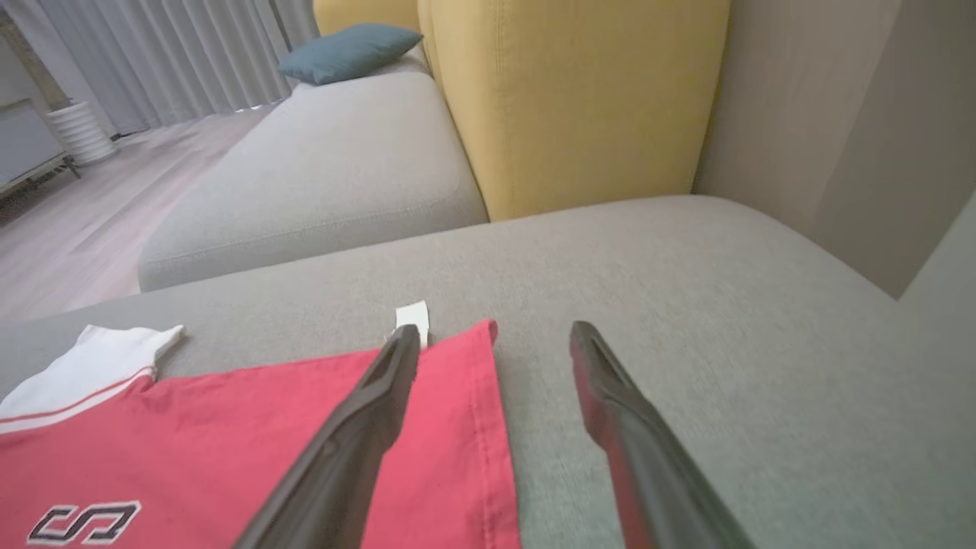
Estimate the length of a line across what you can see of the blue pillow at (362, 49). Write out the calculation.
Real size ≈ 53.3 cm
Opposite edges: (288, 76), (412, 31)
Apparent size = sqrt((412 - 288)^2 + (76 - 31)^2) = 132 px
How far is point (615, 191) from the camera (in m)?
0.535
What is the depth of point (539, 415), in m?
0.227
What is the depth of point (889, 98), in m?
0.323
